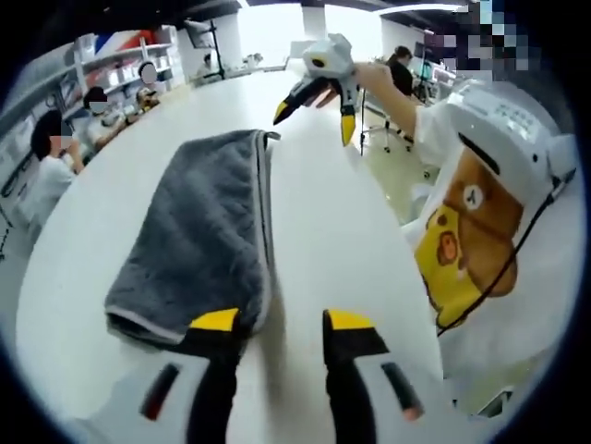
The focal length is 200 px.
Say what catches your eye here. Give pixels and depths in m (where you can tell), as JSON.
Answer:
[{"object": "bear-print shirt", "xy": [463, 251]}, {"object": "white table", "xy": [323, 241], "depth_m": 0.212}, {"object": "grey towel", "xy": [199, 230], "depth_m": 0.182}]

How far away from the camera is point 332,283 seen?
18.0cm

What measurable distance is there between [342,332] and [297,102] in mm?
345

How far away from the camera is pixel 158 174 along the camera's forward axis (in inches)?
13.16

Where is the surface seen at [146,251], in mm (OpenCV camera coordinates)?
(-156, 33, 167)

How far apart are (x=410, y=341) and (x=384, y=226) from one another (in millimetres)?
140

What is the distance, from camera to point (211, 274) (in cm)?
15.7

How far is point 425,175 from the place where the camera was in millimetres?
1619

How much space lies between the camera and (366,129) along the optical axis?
220.9 cm

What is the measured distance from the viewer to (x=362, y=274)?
18.3 cm

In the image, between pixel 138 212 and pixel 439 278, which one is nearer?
pixel 439 278

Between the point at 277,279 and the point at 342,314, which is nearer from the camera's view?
the point at 342,314

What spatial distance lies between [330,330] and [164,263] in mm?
161

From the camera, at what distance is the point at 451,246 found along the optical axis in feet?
0.68

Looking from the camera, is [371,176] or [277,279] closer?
[277,279]

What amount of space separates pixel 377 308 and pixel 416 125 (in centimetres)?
41.8

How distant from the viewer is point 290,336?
14.9cm

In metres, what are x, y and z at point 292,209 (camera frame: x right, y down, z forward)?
(0.002, -0.014, 0.245)
